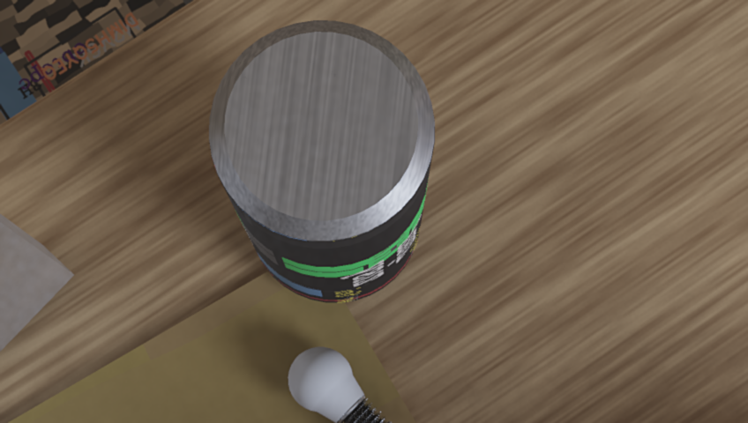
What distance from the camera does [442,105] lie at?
515mm

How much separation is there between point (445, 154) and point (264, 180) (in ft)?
0.489

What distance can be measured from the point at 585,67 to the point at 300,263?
0.146 metres

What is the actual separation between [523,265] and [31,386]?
15.8cm

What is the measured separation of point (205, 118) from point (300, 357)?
0.086m

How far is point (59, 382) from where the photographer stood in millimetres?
500

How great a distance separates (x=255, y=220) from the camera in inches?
14.75

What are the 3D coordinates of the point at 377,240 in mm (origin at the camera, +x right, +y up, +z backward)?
(1, -7, -394)

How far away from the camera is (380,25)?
519mm

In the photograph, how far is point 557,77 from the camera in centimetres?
51.6

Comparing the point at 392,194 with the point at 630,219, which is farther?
the point at 630,219

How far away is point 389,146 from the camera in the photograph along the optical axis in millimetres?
372

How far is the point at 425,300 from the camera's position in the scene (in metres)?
0.504

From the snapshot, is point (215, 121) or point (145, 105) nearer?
point (215, 121)

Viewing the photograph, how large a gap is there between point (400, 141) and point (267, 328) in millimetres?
143

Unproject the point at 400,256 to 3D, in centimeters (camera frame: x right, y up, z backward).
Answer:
(0.7, -1.3, -45.8)

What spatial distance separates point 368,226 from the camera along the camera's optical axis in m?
0.373

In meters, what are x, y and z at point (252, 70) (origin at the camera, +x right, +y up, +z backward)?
(-0.028, 0.033, -0.376)

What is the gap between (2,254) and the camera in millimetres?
425
